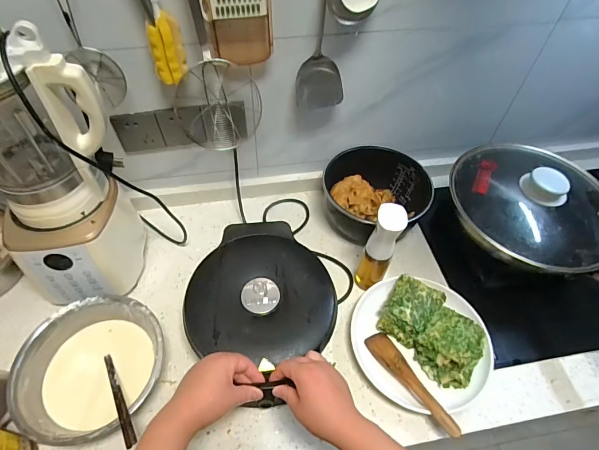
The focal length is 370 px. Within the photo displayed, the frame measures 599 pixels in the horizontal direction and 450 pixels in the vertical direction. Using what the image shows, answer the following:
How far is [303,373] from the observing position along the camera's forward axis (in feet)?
1.651

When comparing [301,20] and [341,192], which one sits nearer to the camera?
[301,20]

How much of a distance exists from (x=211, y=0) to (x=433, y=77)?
1.489 ft

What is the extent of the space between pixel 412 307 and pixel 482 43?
20.36 inches

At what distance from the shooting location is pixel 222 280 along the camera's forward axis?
0.657m

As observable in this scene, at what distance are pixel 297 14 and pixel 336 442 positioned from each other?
64.4 cm

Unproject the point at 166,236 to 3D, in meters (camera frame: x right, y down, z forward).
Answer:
(-0.302, 0.026, 0.821)

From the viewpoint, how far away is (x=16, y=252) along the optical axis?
1.954 feet

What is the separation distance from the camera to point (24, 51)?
0.446 metres

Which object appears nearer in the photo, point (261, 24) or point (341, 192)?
point (261, 24)

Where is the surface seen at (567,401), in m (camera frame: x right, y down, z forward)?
(0.475, 0.313, 0.659)

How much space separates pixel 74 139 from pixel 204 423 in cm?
44.7

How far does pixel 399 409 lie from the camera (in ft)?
2.075

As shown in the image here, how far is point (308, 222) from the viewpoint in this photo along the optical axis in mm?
873

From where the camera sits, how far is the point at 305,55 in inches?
26.34

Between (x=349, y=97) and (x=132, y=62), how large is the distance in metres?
0.418

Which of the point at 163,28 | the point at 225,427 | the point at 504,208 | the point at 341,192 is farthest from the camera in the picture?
the point at 341,192

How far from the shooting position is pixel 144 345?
67.1cm

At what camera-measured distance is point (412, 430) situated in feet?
2.039

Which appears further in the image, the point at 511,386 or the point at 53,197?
the point at 511,386

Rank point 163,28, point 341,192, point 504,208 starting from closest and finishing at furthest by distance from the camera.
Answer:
1. point 163,28
2. point 504,208
3. point 341,192

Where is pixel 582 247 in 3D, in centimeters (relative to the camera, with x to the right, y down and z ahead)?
(55.9, 4.5, 73.7)

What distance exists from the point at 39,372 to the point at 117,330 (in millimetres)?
130
